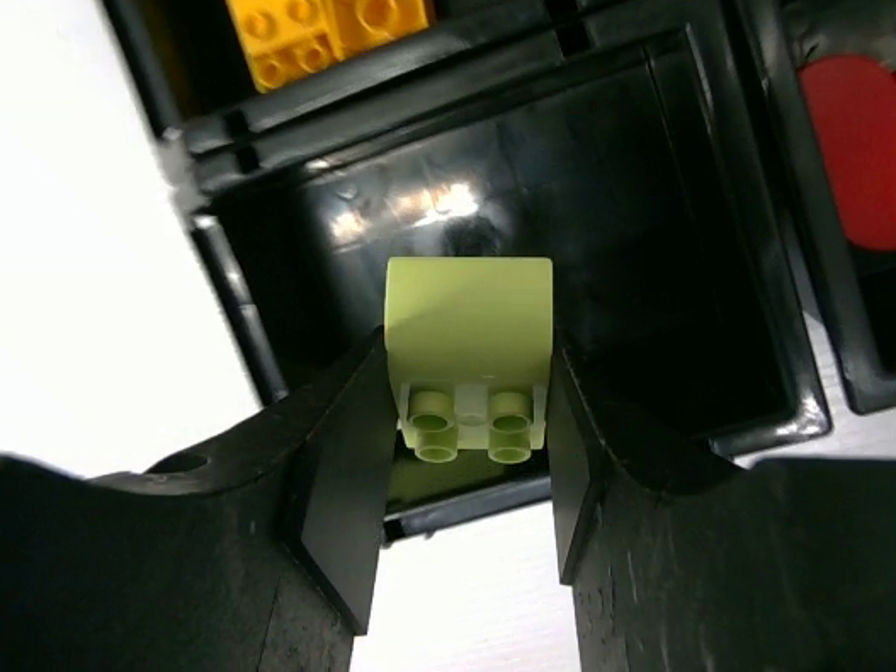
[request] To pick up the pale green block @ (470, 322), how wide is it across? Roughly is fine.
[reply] 3 cm.
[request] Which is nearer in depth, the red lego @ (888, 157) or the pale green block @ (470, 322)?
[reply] The pale green block.
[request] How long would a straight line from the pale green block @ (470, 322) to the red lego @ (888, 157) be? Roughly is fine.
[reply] 14 cm.
